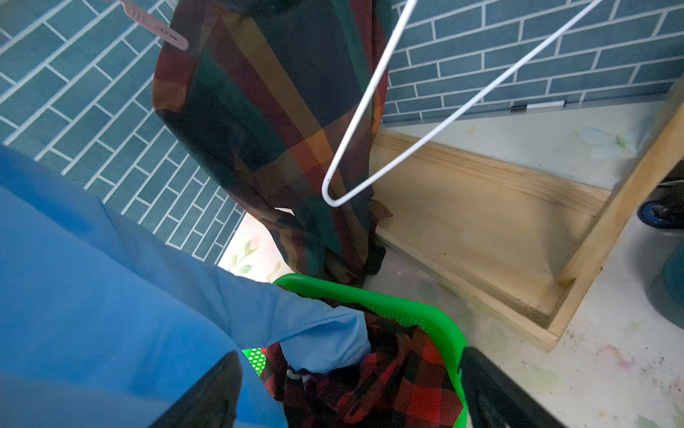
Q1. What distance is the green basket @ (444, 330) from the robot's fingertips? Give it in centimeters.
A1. ~28.2 cm

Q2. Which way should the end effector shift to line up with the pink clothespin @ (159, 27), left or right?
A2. left

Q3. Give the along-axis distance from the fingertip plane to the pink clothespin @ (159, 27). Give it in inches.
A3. ~10.7 in

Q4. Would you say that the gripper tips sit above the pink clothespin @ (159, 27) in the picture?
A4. no

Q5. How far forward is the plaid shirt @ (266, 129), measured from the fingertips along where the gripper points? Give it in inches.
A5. ~13.5 in

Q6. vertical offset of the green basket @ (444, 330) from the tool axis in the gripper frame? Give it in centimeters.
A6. down by 18.2 cm

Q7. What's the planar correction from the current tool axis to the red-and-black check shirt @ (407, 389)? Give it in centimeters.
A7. right by 7.6 cm, down by 22.1 cm

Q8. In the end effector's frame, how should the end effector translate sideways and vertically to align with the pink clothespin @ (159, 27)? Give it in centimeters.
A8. left by 21.4 cm, up by 15.0 cm

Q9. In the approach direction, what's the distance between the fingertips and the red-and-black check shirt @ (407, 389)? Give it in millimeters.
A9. ~120 mm

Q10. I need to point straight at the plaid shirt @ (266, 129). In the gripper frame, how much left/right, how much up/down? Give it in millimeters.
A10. left by 130 mm, up by 39 mm

